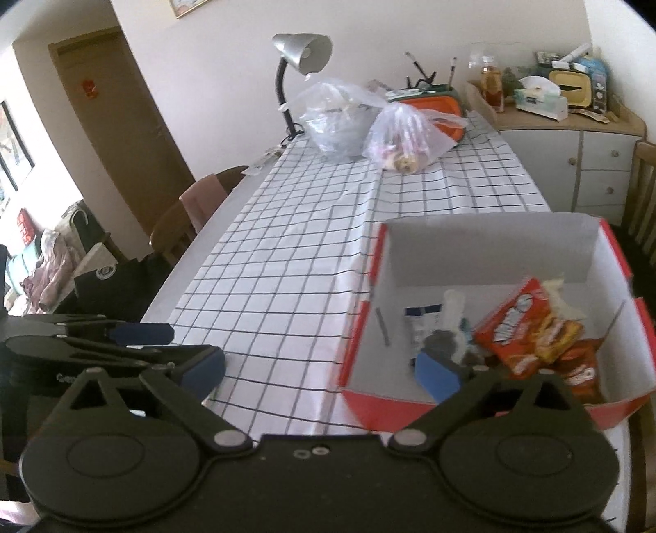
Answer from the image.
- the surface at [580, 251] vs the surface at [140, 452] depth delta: 22.3 cm
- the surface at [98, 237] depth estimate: 166.9 cm
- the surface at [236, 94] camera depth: 101.8 cm
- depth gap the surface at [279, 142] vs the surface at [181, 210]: 22.1 cm
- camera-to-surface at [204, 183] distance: 94.1 cm
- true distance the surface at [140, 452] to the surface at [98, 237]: 223.0 cm
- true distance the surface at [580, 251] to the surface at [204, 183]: 101.5 cm
